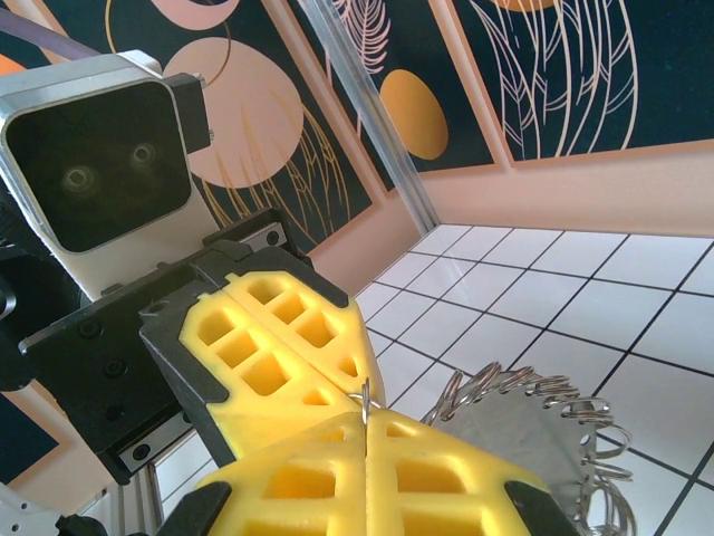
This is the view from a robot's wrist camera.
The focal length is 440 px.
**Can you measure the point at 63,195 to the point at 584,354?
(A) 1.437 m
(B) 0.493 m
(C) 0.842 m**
B

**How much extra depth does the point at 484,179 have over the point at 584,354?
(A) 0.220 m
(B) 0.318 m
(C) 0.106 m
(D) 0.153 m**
B

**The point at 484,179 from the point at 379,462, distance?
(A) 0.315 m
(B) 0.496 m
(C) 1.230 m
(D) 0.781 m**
D

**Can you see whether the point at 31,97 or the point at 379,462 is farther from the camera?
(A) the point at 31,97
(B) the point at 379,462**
A

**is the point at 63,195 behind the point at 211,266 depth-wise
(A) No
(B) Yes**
A

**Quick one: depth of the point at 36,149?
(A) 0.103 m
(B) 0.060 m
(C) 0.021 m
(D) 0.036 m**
A

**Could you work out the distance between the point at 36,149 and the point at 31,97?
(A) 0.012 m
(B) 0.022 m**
A

